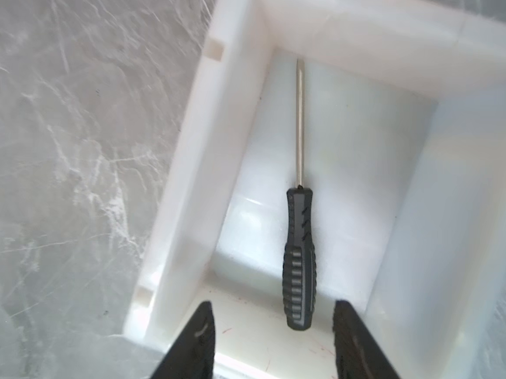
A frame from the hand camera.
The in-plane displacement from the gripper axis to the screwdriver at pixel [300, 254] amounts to 12mm right and 36mm down.
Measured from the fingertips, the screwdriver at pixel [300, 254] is 76mm away.
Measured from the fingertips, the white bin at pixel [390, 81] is 134mm away.
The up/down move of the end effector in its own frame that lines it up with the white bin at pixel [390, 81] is 47mm up.
